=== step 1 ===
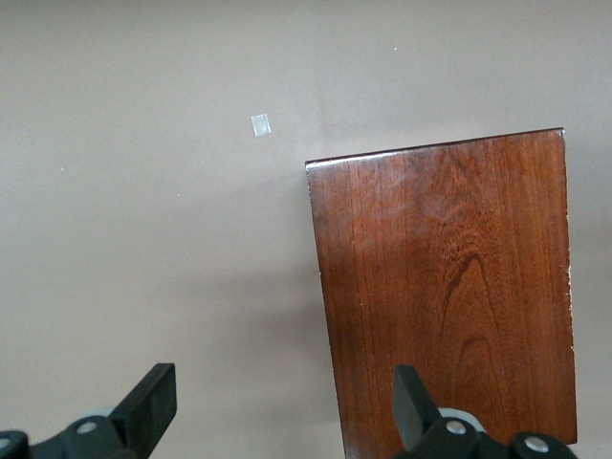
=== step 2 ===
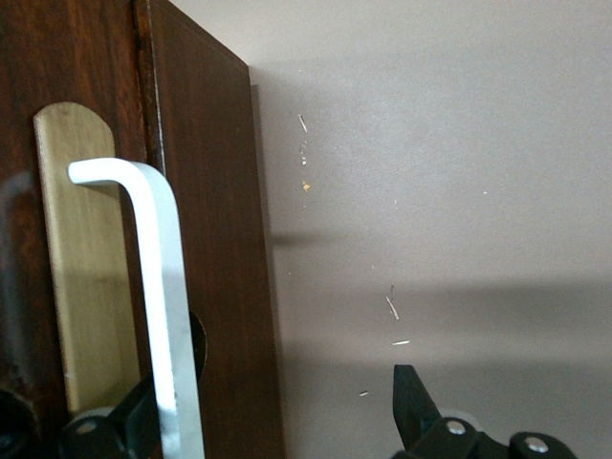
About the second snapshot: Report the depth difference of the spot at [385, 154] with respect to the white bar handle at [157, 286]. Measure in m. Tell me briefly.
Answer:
Around 0.131 meters deeper.
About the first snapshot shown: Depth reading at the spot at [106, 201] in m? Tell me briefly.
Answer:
0.569 meters, roughly.
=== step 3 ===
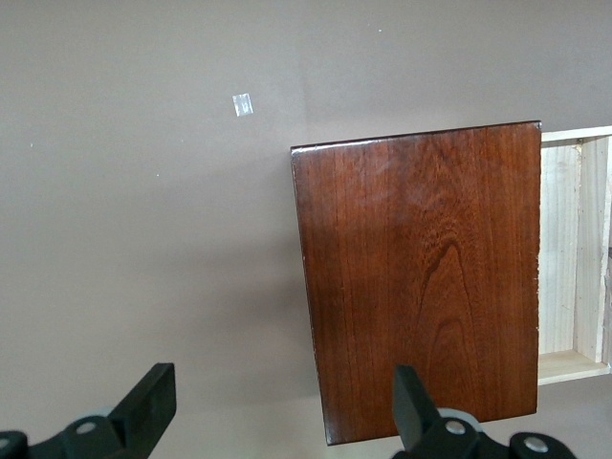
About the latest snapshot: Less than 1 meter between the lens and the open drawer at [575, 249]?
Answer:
yes
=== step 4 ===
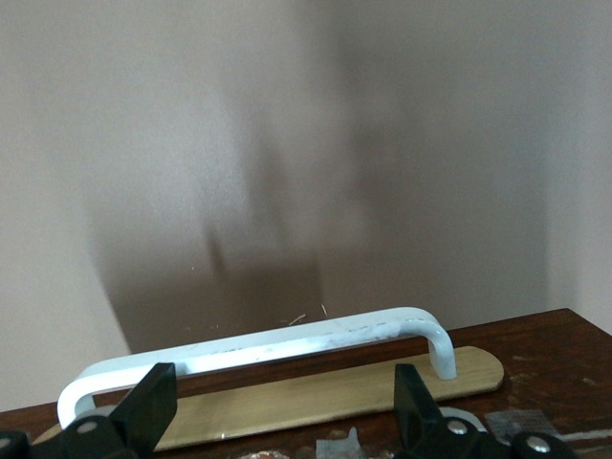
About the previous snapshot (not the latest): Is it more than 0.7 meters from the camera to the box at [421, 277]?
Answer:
no
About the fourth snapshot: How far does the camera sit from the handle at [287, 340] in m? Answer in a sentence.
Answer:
It's roughly 0.151 meters from the lens.
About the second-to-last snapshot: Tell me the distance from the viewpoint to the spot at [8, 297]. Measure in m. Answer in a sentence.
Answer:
I'd say 0.576 meters.
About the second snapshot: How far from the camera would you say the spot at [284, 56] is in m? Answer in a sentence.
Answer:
Its depth is about 0.262 meters.
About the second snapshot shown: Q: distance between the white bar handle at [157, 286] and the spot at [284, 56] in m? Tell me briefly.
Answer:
Roughly 0.207 meters in a straight line.
